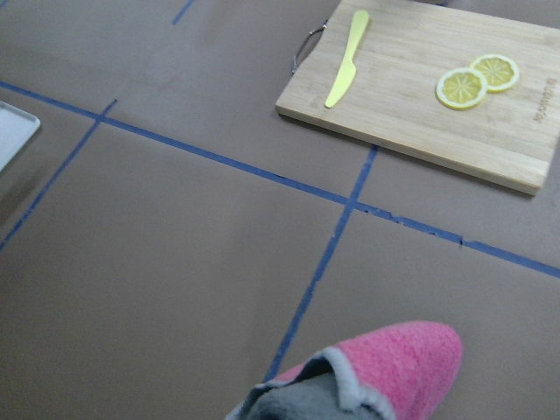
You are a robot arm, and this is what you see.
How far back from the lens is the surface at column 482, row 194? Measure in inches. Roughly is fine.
18 inches.
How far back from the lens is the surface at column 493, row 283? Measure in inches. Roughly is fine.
16 inches.
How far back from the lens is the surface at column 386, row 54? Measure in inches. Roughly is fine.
22 inches.
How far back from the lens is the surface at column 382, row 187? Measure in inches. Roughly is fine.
19 inches.
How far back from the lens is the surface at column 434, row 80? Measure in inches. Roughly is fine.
20 inches.
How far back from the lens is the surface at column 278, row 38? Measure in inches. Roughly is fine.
24 inches.
